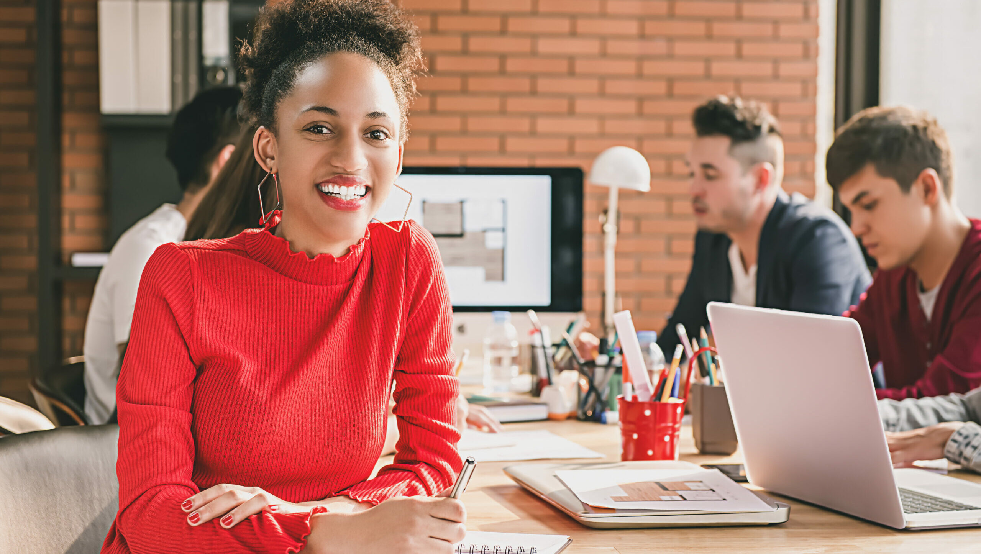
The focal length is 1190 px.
<question>Work out how far the spiral notebook is from the camera's viewpoint.
A: 0.89 m B: 1.42 m</question>
<answer>B: 1.42 m</answer>
<question>Would you say the floor plan printout at column 661, row 489 or the computer monitor is farther from the camera?
A: the computer monitor B: the floor plan printout</question>
<answer>A: the computer monitor</answer>
<question>Is the point at column 237, row 176 at less than 5 m from the camera?
A: No B: Yes</question>
<answer>B: Yes</answer>
